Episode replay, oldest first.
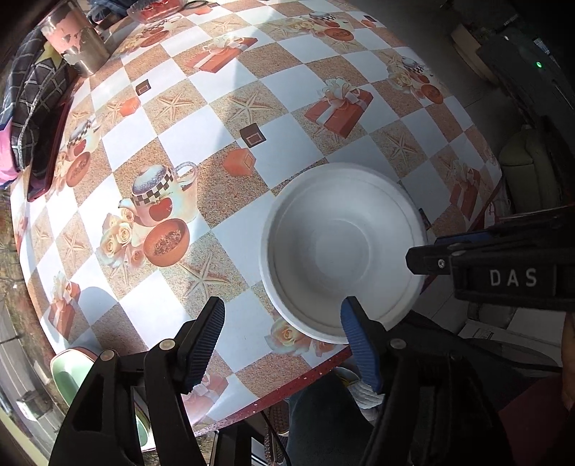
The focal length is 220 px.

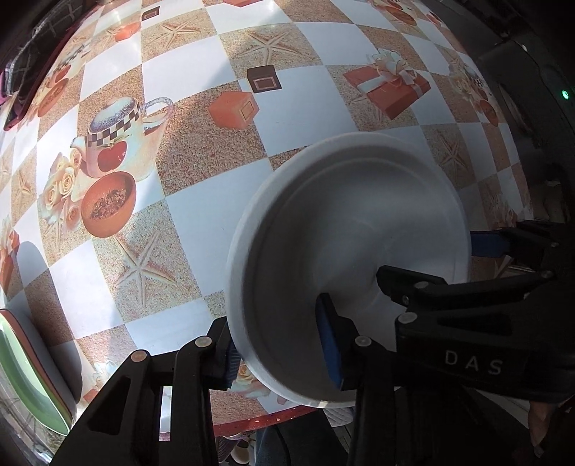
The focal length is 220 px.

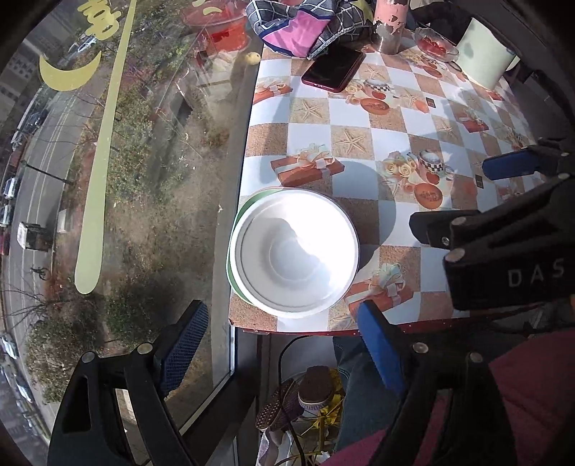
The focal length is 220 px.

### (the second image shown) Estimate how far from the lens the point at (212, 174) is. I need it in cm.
20.5 cm

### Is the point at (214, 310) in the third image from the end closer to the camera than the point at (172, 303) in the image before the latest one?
yes

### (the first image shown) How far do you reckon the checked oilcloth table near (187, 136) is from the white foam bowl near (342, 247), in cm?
17.9 cm

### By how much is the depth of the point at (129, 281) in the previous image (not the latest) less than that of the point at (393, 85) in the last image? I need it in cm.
7.9 cm

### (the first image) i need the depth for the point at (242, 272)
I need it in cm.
18.3 cm

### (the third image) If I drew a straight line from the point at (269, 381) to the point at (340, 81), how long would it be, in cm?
87.8 cm

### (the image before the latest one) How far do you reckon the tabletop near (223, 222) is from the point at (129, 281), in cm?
12.7 cm

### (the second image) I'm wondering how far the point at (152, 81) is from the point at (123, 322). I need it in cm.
29.6 cm

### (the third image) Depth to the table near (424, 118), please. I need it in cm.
26.4 cm

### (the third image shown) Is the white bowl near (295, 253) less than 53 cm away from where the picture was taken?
yes

